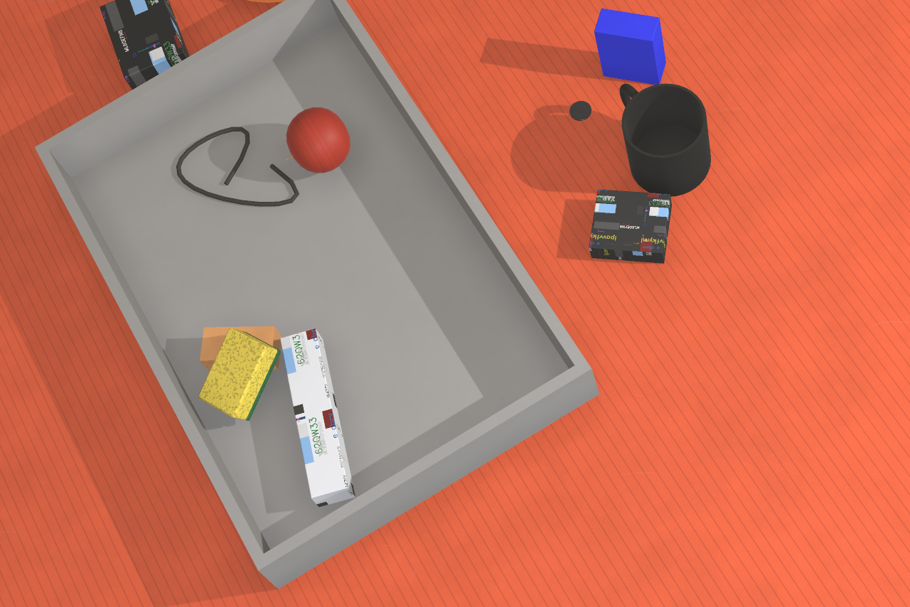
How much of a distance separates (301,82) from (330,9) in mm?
94

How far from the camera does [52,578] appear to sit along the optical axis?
6.348ft

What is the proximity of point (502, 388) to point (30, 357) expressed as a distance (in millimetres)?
557

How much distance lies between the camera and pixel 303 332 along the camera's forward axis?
195.6 cm

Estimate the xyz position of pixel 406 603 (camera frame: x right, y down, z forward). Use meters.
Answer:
(-0.051, 0.312, 1.850)

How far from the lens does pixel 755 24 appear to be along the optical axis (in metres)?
2.051

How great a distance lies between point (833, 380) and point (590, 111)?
0.427 m

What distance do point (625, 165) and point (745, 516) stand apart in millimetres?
431

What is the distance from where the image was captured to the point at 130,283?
2.062 meters

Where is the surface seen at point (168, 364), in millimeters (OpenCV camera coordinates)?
(-320, 68, 1987)

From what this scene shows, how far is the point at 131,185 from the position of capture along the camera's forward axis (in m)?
2.116

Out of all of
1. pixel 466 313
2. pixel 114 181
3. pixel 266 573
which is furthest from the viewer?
pixel 114 181

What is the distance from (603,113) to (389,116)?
0.252 m

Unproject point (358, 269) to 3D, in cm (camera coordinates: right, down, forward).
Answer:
(-10.9, -3.8, 201.4)

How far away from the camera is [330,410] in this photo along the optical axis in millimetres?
1913

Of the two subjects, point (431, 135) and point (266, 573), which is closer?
point (266, 573)

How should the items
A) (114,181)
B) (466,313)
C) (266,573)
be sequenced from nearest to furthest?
(266,573)
(466,313)
(114,181)

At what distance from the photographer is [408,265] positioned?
2.005 m

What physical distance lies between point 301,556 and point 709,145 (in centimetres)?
63.1

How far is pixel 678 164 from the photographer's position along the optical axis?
1.917 m

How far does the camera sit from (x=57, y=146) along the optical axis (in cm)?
207.6

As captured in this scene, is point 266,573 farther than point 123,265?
No

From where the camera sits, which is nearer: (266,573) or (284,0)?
(266,573)
